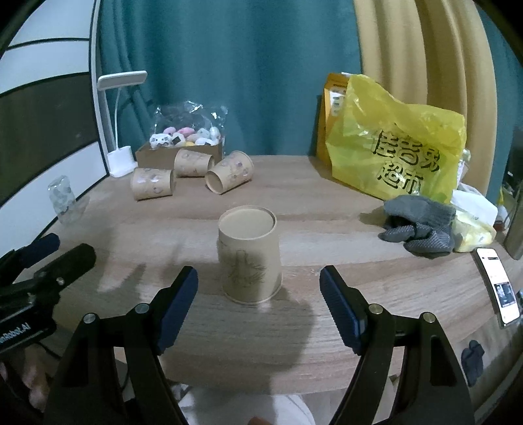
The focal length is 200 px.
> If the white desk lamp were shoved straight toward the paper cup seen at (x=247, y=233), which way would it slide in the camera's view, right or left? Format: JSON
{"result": "right"}
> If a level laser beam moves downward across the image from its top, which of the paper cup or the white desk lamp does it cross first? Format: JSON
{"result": "the white desk lamp"}
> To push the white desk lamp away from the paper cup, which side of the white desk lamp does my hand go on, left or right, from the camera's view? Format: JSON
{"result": "right"}
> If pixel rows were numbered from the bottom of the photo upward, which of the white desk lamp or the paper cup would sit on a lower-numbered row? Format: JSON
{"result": "the paper cup"}
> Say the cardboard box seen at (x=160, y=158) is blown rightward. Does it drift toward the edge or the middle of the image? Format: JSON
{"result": "the middle"}
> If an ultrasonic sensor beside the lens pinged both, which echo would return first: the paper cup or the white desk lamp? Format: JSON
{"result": "the paper cup"}
